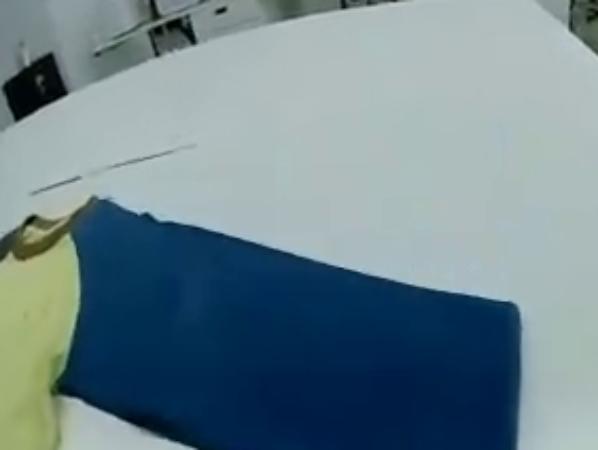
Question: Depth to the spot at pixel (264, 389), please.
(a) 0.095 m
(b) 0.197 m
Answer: (b) 0.197 m

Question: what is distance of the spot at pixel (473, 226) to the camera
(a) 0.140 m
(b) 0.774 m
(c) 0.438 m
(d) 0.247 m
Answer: (d) 0.247 m

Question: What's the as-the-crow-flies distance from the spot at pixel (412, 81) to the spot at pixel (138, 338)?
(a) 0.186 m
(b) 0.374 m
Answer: (b) 0.374 m

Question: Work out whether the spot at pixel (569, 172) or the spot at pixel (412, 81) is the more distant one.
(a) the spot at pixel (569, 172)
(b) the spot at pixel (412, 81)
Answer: (b) the spot at pixel (412, 81)

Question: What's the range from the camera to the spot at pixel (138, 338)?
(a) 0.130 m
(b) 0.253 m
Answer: (b) 0.253 m

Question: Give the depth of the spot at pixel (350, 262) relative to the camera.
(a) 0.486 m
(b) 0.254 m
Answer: (b) 0.254 m

